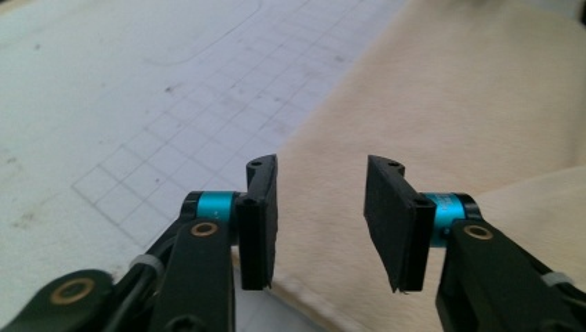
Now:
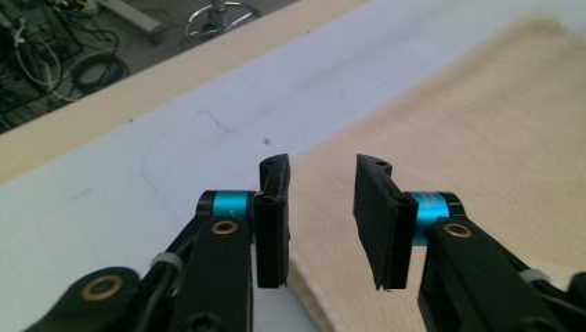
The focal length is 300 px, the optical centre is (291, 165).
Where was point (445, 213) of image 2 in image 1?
on the gripper
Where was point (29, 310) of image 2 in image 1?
out of view
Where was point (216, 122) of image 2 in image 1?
out of view
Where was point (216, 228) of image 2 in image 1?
on the gripper
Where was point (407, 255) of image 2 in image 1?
on the gripper
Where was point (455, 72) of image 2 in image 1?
out of view
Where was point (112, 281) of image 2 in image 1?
on the gripper
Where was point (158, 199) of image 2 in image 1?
out of view
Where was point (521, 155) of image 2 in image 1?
[248, 21]
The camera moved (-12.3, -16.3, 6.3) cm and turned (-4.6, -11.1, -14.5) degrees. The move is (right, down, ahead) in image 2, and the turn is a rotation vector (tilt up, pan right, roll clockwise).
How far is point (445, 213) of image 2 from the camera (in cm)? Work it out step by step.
In image 1: it moves with the camera, so can't triangulate
Estimated depth ≈ 7.9 cm
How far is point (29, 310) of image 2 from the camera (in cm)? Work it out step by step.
In image 1: out of view, so can't triangulate
Estimated depth ≈ 17.7 cm
